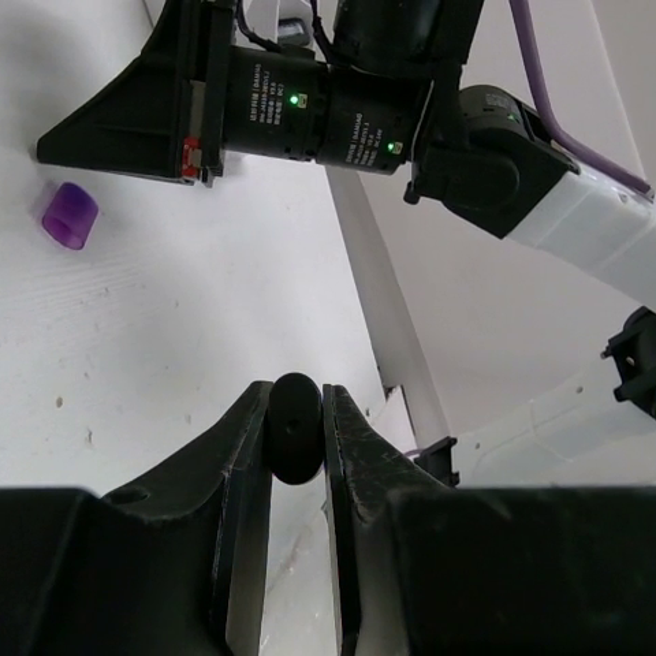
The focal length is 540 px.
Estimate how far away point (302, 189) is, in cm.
68.0
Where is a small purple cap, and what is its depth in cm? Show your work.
Pixel: (71, 215)
Endpoints: (50, 205), (92, 226)
Apparent size = √((92 − 50)² + (226 − 205)²) = 47 px
Physical size ≈ 2.5 cm
Distance from the camera = focal length × physical size ÷ apparent size = 540 × 2.5 ÷ 47 = 28.7 cm
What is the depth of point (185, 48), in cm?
27.4
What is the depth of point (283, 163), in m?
0.638
